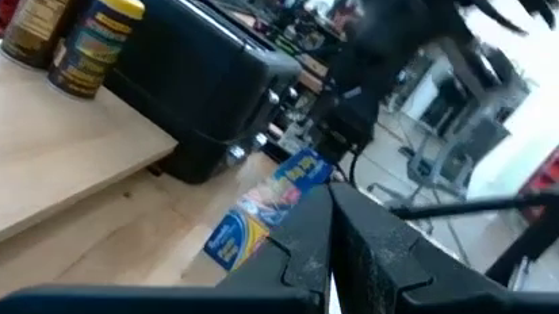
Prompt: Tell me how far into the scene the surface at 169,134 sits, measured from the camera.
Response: about 48.6 centimeters

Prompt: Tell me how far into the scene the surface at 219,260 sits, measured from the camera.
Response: about 42.7 centimeters

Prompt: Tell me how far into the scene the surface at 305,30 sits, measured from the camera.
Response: about 272.5 centimeters

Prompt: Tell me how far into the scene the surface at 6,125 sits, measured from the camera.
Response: about 32.9 centimeters

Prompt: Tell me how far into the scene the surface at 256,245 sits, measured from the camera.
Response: about 41.5 centimeters

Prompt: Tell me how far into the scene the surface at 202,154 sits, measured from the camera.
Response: about 50.6 centimeters

